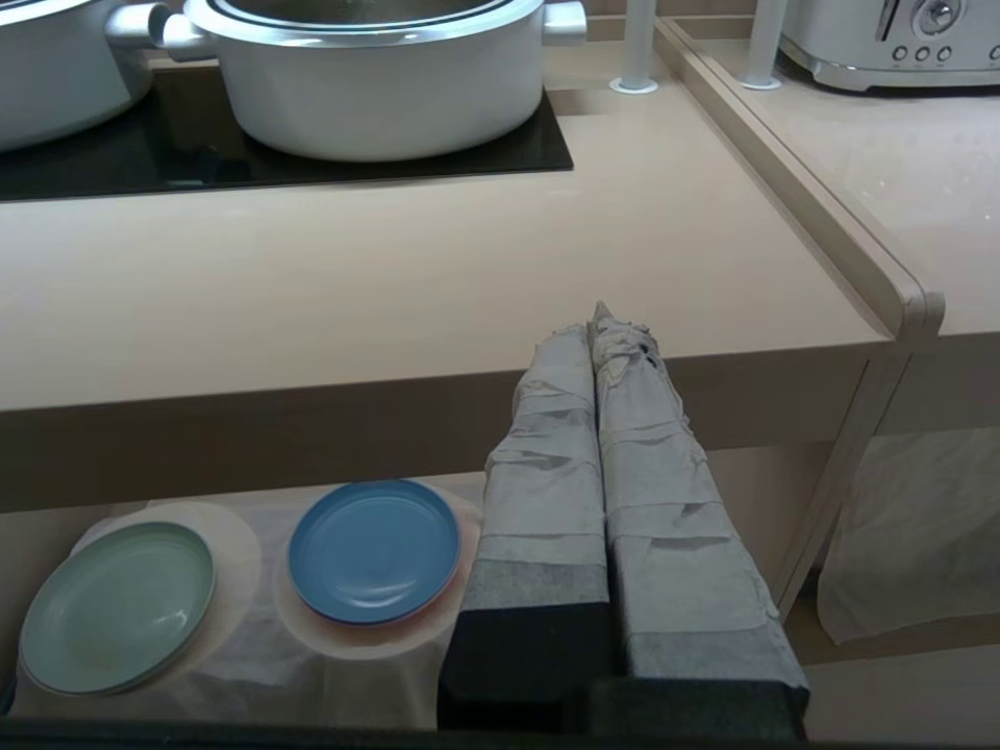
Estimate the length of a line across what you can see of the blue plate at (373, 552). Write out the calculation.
Real size ≈ 18.8 cm
Endpoints: (289, 558), (459, 547)
Size in pixels = √((459 − 289)² + (558 − 547)²) = 170 px
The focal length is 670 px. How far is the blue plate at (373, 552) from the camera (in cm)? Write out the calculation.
Depth = focal length × real size / size in pixels = 670 × 18.8 / 170 = 74.1 cm
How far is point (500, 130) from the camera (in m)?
0.626
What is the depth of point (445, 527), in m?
0.781
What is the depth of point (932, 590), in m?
0.797
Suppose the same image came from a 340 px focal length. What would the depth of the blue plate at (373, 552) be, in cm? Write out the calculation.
Depth = focal length × real size / size in pixels = 340 × 18.8 / 170 = 37.6 cm
